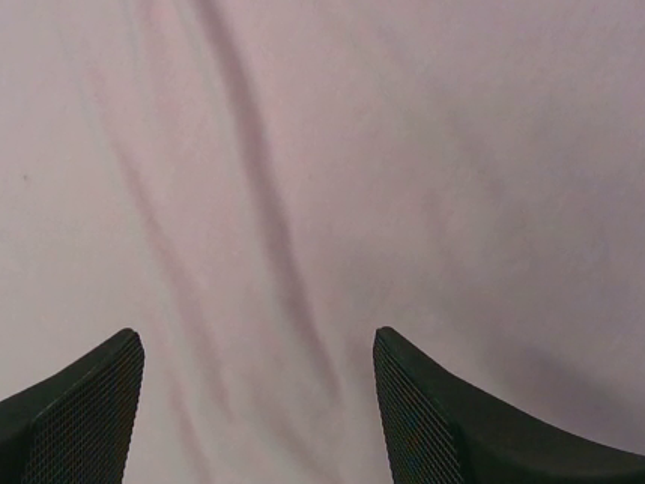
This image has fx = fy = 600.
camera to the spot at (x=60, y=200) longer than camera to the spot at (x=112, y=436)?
yes
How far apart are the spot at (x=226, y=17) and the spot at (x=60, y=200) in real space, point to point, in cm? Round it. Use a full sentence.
The spot at (x=60, y=200) lies at a distance from the spot at (x=226, y=17) of about 12 centimetres.
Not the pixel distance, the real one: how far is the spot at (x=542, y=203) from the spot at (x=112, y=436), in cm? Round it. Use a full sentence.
The segment joining the spot at (x=542, y=203) and the spot at (x=112, y=436) has a length of 14 centimetres.
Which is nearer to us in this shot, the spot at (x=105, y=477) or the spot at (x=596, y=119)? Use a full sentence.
Looking at the spot at (x=105, y=477) and the spot at (x=596, y=119), the camera sits closer to the spot at (x=105, y=477).
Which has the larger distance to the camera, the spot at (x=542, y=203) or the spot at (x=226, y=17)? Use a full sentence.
Between the spot at (x=542, y=203) and the spot at (x=226, y=17), the greater distance from the camera belongs to the spot at (x=226, y=17).
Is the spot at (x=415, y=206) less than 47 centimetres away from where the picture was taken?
yes
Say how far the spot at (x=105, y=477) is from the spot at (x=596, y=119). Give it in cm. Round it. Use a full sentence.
Measured point to point, the spot at (x=105, y=477) and the spot at (x=596, y=119) are 16 centimetres apart.
